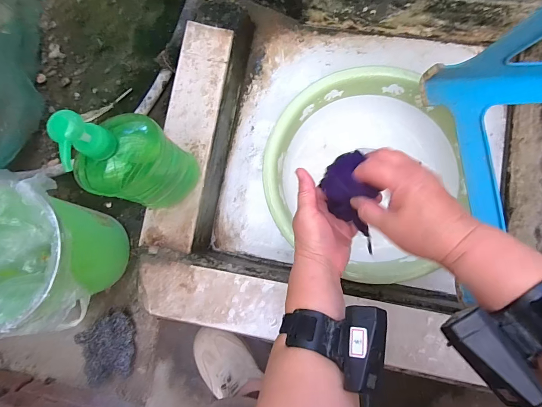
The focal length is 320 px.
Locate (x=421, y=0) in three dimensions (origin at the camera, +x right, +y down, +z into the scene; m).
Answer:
(0.275, -0.372, 0.579)

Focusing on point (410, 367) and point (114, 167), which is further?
point (410, 367)

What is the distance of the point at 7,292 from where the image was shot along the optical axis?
491mm

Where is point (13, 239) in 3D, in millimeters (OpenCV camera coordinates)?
(-454, 64, 556)

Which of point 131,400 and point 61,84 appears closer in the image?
point 131,400

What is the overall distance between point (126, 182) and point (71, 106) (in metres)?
0.422

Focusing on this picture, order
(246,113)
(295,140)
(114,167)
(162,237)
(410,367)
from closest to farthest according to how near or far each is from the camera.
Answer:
(114,167)
(410,367)
(162,237)
(295,140)
(246,113)

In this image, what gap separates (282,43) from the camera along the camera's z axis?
0.695m

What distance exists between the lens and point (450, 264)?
27.2 cm

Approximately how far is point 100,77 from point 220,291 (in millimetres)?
547

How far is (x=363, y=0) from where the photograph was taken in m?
0.600

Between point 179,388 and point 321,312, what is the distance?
0.437m

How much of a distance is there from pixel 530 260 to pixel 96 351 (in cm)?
68.6

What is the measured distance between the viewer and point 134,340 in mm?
624

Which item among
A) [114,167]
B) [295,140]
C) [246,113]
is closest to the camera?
[114,167]

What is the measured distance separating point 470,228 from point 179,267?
17.01 inches

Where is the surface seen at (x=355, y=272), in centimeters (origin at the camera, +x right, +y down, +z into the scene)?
(13.9, 11.3, 52.2)

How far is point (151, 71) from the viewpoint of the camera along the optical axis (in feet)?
2.269

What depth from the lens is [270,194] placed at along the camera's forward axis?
0.542 meters

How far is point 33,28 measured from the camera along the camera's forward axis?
0.718m

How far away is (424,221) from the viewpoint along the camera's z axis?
274 millimetres

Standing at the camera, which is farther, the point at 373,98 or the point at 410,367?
the point at 373,98

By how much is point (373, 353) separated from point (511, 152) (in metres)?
0.547
